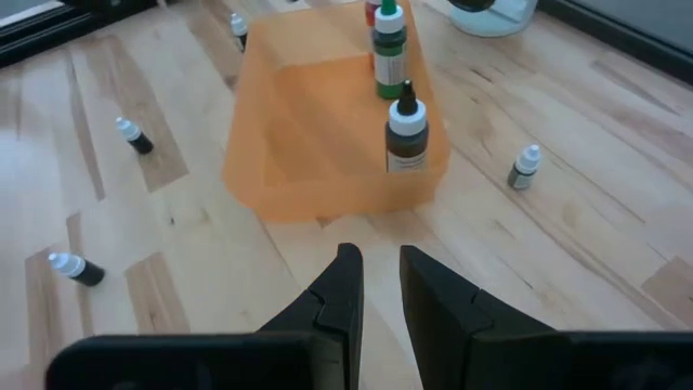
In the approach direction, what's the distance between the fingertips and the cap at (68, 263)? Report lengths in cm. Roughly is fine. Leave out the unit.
16
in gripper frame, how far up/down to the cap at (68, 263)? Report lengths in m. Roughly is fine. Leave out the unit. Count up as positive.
-0.10
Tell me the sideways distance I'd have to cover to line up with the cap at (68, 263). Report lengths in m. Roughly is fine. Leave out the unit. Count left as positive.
0.25
